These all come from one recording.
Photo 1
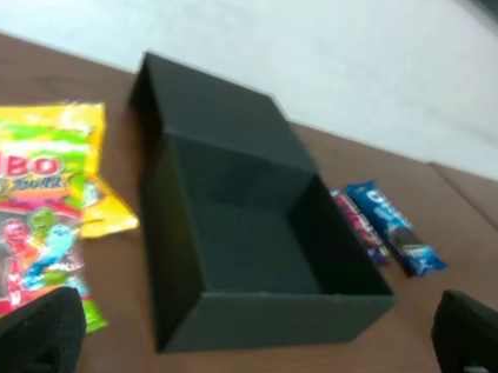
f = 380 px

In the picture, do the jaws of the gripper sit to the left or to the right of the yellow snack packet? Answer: right
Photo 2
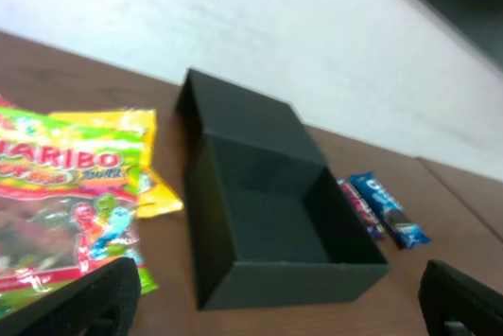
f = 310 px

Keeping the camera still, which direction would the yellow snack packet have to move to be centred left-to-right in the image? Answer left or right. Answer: right
